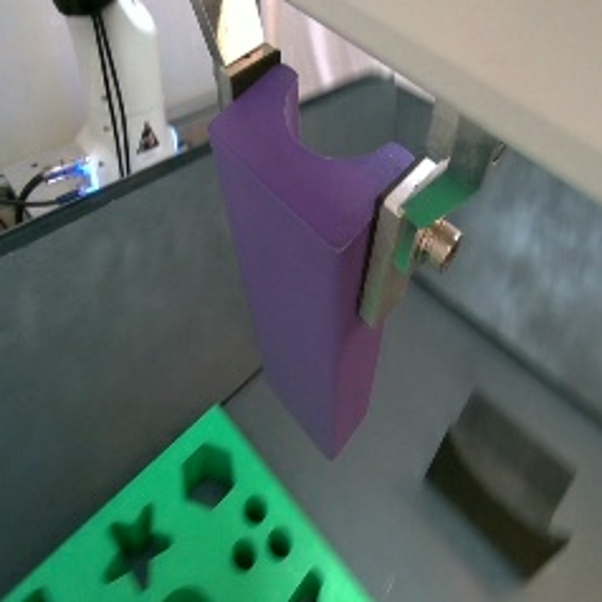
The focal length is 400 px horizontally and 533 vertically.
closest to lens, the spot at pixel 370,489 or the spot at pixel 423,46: the spot at pixel 423,46
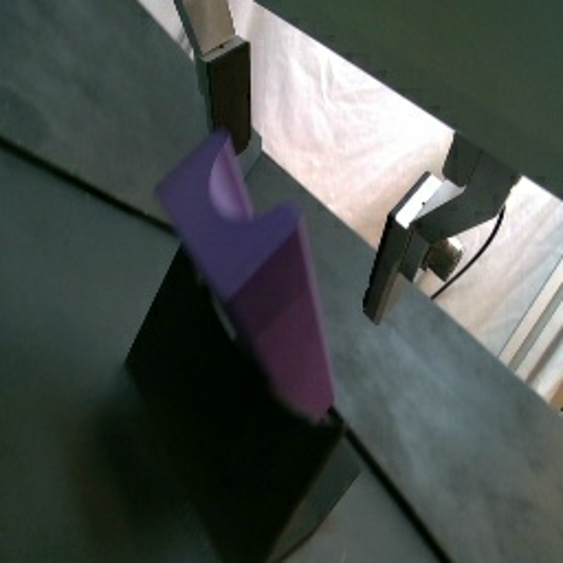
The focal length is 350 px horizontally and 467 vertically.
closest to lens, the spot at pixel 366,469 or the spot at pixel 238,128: the spot at pixel 238,128
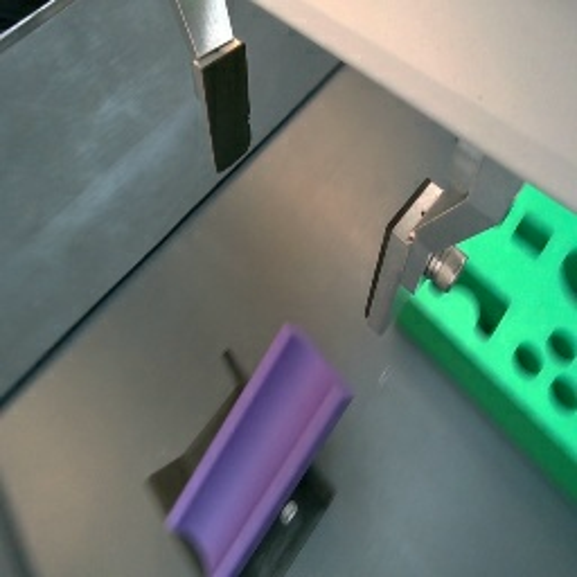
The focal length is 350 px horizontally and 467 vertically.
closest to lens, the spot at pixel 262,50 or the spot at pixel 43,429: the spot at pixel 43,429
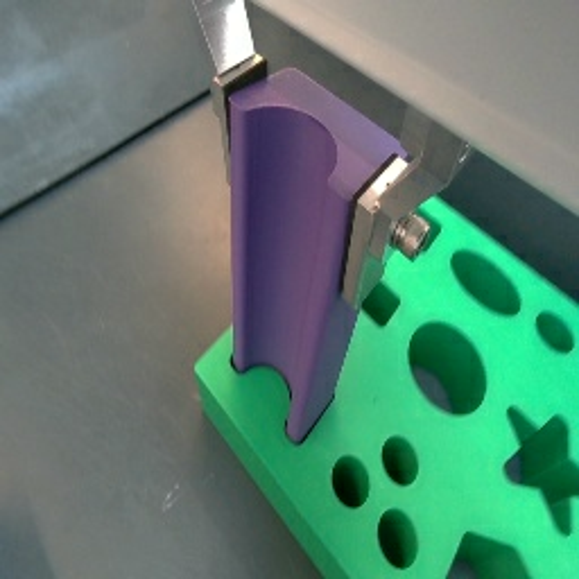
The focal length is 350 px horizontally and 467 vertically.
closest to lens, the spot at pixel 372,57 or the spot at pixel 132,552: the spot at pixel 372,57
